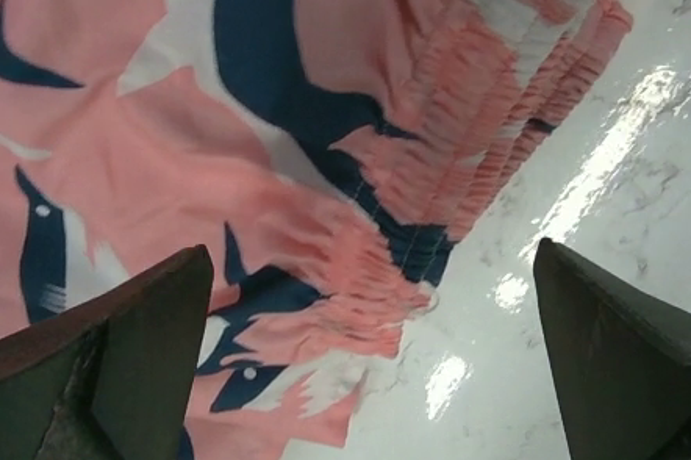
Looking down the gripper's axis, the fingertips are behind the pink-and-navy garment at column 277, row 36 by 4 cm.
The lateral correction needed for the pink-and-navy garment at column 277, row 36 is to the left.
